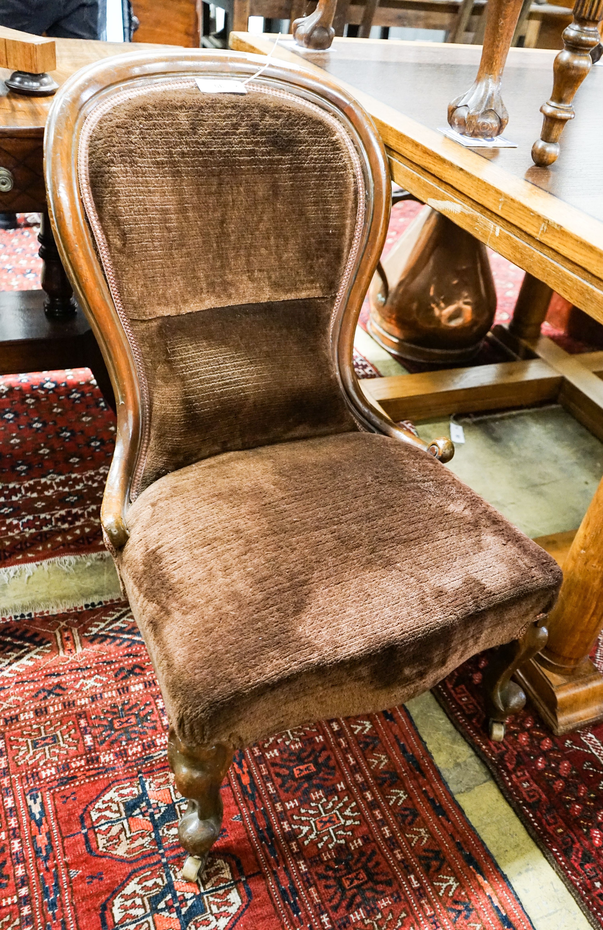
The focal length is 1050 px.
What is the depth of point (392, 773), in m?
1.415
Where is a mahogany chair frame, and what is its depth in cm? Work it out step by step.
Location: (123, 362)
Edges: (162, 55), (195, 875)
Size in the image = √((195 - 162)² + (875 - 55)²) = 821 px
True size ≈ 99.1 cm
Depth = focal length · true size / size in the image = 1050 · 99.1 / 821 = 126.7 cm
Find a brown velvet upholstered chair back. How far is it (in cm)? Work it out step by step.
Location: (217, 250)
Edges: (194, 53), (239, 447)
Size in the image = √((239 - 194)² + (447 - 53)²) = 397 px
True size ≈ 50.2 cm
Depth = focal length · true size / size in the image = 1050 · 50.2 / 397 = 132.8 cm
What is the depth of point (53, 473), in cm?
181.7
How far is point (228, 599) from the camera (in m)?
1.146
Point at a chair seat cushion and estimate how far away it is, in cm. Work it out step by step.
Location: (320, 581)
Edges: (134, 607), (547, 555)
Size in the image = √((547 - 134)² + (607 - 555)²) = 416 px
True size ≈ 47.6 cm
Depth = focal length · true size / size in the image = 1050 · 47.6 / 416 = 120.1 cm
